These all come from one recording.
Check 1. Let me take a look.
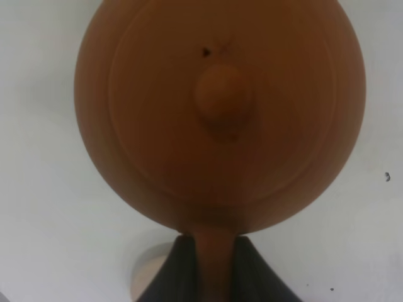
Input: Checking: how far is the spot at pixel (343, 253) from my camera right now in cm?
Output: 24.2 cm
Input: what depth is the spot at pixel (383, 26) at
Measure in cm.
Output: 17.0 cm
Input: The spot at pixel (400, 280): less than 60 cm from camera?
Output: yes
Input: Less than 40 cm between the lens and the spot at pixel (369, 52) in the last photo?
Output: yes
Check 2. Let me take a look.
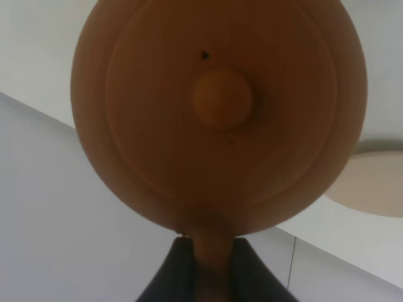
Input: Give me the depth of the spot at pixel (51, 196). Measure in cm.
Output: 35.2 cm
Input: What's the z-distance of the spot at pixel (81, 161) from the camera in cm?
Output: 34.5 cm
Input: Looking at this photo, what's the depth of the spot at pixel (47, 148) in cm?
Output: 33.4 cm
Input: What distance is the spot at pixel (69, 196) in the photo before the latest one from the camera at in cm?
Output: 22.7 cm
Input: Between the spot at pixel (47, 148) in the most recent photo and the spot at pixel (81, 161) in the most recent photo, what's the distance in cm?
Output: 3.1 cm
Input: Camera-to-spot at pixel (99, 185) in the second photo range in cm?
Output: 36.0 cm
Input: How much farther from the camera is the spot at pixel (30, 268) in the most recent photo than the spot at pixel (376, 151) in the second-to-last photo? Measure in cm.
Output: 15.9 cm
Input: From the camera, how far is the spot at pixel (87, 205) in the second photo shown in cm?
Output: 36.4 cm
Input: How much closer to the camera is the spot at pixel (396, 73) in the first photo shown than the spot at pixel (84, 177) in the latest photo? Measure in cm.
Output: 17.1 cm
